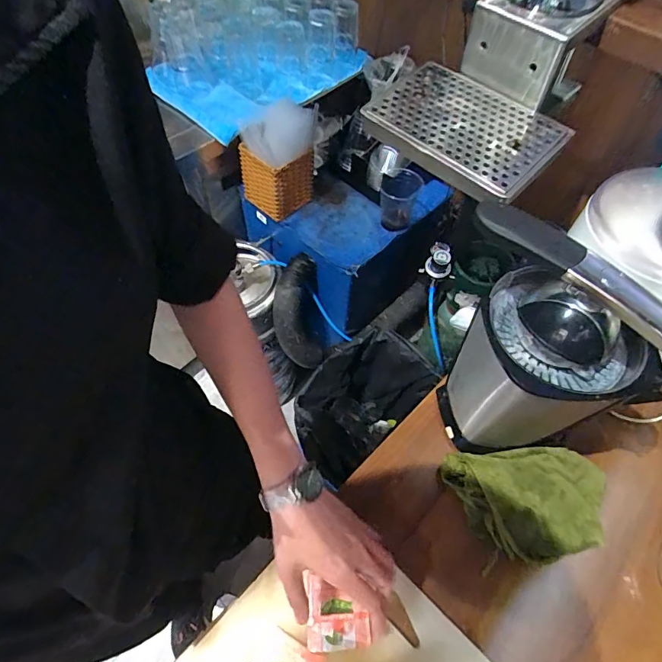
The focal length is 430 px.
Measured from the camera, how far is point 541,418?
441 millimetres

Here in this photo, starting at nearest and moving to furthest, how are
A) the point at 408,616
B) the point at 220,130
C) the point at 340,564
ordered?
the point at 340,564
the point at 408,616
the point at 220,130

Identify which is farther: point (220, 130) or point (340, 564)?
point (220, 130)

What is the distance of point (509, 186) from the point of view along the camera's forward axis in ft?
1.66

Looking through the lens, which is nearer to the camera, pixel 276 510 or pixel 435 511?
pixel 276 510

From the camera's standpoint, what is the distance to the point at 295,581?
38.5 cm

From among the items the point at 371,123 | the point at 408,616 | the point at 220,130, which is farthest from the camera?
the point at 220,130

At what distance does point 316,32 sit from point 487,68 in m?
0.57

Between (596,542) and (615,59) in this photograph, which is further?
(615,59)

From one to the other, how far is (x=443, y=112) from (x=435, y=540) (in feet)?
1.83

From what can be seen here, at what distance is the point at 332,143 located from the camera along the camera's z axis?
1.04m

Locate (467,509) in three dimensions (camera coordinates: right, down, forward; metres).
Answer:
(0.166, 0.217, 0.517)

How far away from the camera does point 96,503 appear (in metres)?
0.28

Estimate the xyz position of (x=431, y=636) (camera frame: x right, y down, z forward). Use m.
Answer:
(0.107, 0.325, 0.453)

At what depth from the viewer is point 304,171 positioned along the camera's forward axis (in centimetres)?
96.0

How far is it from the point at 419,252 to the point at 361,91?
410 millimetres

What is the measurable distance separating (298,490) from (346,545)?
6.5 cm

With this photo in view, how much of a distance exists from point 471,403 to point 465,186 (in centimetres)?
27.0

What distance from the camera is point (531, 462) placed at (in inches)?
21.03

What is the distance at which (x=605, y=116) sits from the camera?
687 mm

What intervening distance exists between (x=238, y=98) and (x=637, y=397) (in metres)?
0.96

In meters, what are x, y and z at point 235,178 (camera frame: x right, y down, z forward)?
(-0.224, -0.357, 1.000)

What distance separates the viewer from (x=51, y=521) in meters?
0.26
